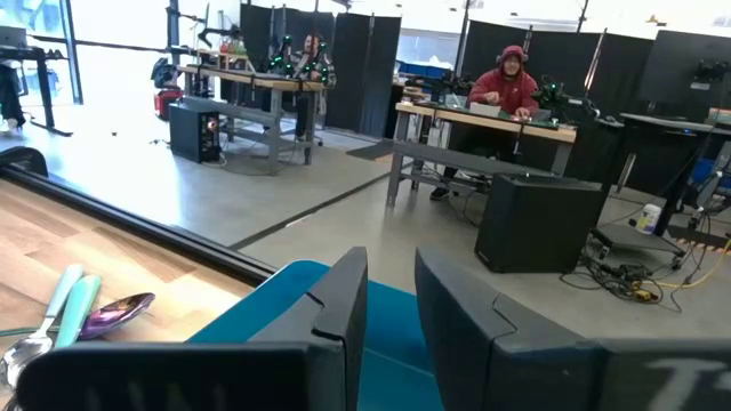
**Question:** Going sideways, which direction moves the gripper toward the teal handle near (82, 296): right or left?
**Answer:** left

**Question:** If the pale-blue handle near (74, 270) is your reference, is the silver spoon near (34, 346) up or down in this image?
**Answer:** down

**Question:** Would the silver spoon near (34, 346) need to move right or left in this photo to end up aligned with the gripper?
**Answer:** right

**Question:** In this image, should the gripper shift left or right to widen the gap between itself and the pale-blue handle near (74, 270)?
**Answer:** right

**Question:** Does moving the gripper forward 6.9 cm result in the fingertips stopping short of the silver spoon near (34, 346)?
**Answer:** Yes

